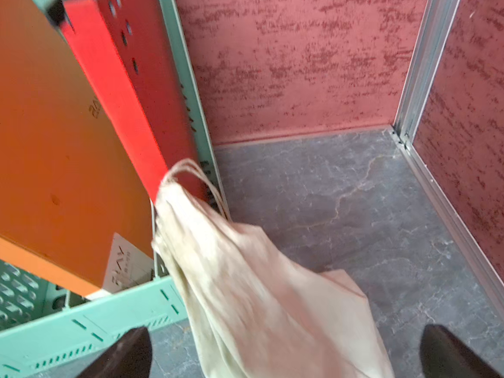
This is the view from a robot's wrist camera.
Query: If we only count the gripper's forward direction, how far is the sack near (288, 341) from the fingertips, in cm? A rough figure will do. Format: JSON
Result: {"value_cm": 7}
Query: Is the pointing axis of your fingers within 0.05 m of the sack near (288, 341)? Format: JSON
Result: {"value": false}
